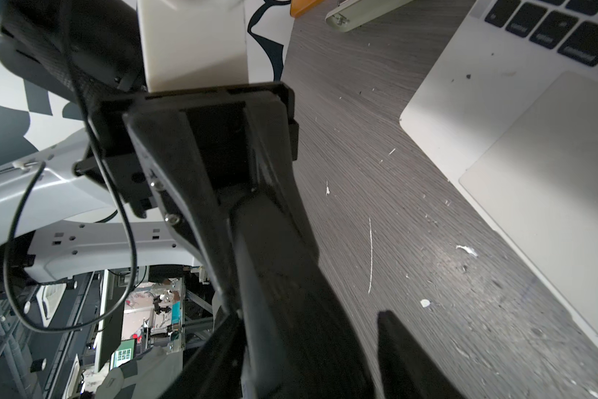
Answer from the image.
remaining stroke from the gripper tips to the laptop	9.4cm
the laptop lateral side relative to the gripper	right
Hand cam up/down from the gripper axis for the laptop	up
